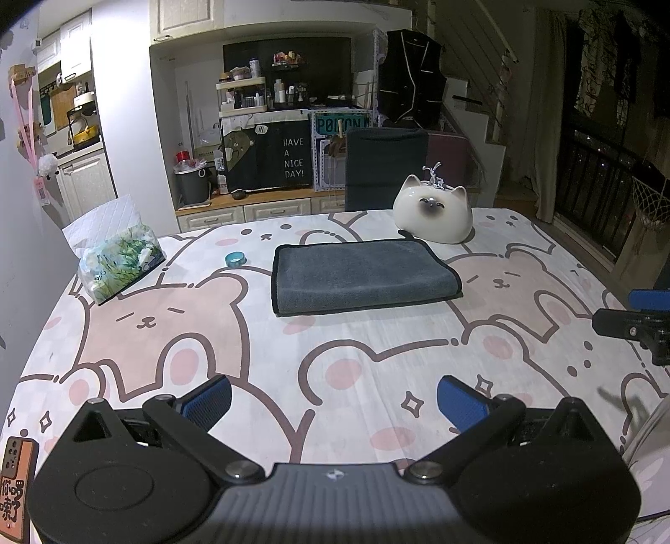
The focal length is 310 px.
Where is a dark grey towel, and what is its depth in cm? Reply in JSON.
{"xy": [319, 278], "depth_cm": 49.9}
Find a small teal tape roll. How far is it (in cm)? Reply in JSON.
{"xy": [235, 259], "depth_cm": 54.9}
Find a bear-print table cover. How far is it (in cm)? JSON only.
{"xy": [338, 388], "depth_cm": 35.8}
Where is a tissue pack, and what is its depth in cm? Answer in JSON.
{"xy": [110, 265], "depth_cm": 46.3}
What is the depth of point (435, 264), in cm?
52.2
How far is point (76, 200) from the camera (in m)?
1.65
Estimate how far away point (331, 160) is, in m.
1.97
